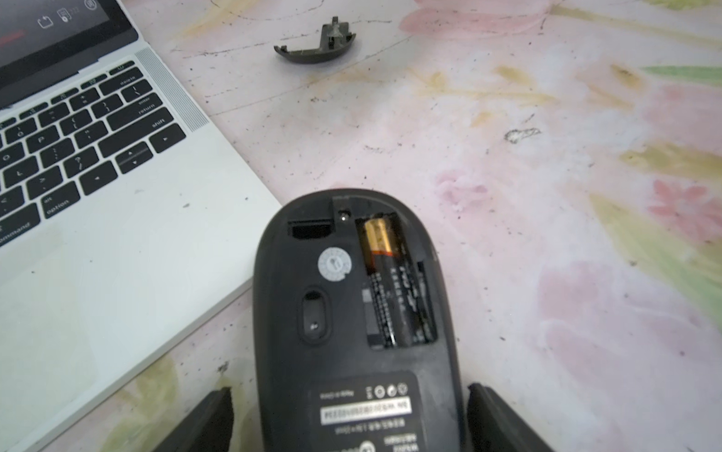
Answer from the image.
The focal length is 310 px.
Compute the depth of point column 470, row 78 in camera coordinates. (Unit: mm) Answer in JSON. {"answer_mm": 186}
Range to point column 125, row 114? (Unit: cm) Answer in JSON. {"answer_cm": 17.8}
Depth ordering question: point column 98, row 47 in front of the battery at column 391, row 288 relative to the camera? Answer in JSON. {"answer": false}
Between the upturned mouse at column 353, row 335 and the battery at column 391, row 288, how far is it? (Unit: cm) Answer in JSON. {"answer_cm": 1.8}
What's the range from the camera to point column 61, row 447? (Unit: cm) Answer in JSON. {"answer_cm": 10.0}
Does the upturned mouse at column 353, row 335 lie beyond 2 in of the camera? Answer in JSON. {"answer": true}
